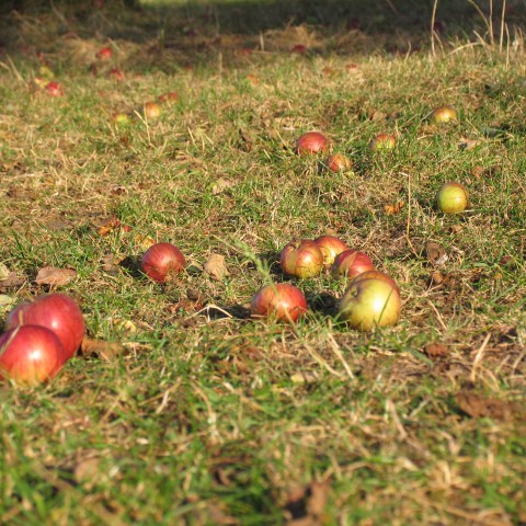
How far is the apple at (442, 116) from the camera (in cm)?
474.6
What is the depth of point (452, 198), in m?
3.771
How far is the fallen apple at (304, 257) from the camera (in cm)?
328.3
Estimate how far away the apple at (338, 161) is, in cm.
437.7
